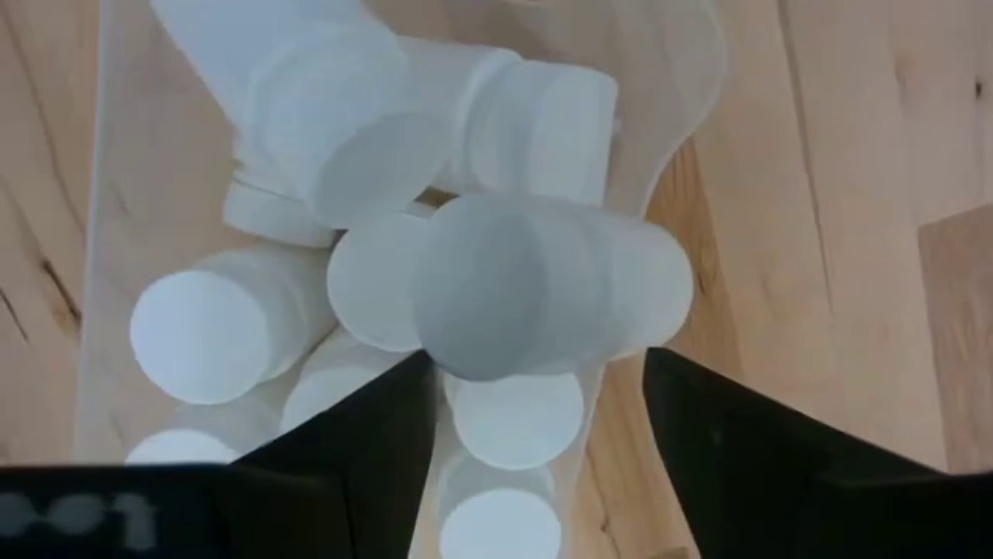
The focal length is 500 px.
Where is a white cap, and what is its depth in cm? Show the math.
Pixel: (377, 250)
Opposite edges: (371, 343), (380, 216)
Size in pixels = √((380 - 371)² + (343 - 216)²) = 127 px
Physical size ≈ 3.2 cm
Distance from the camera = focal length · physical size / size in pixels = 500 · 3.2 / 127 = 12.6 cm
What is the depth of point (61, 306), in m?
0.194
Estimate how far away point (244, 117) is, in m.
0.100
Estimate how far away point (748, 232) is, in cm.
20.9
